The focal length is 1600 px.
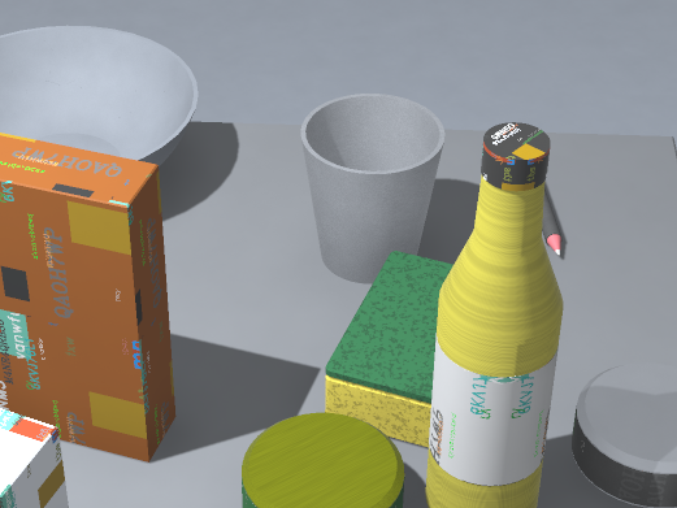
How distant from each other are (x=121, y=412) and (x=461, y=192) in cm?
32.4

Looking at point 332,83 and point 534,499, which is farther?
point 332,83

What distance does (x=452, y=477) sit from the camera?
82.1 cm

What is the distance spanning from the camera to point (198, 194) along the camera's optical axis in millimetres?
1077

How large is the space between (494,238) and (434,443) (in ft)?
0.450

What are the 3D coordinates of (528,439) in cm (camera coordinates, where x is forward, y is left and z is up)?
(80.2, -9.5, -9.3)

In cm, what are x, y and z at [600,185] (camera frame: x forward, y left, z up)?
(109.1, -17.8, 4.7)

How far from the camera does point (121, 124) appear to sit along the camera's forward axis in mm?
1124

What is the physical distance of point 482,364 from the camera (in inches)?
30.16

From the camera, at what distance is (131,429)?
2.844 ft

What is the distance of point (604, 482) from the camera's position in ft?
2.816

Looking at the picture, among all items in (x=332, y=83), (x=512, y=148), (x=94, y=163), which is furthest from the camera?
(x=332, y=83)

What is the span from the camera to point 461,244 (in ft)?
3.403

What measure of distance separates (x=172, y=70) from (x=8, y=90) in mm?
120

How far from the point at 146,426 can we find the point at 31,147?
0.165 meters

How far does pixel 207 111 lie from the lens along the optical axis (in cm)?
283.7

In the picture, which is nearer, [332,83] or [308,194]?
[308,194]
